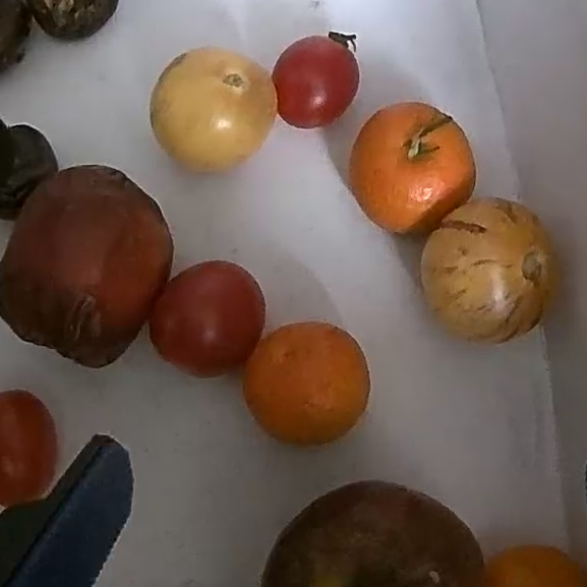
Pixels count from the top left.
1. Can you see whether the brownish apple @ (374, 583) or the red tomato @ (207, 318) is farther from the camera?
red tomato
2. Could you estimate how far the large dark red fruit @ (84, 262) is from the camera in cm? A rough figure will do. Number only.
18
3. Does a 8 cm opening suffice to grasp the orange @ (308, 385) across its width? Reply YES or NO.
YES
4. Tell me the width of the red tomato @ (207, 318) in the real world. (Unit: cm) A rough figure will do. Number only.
4
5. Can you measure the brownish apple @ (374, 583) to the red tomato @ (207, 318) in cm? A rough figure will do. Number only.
10
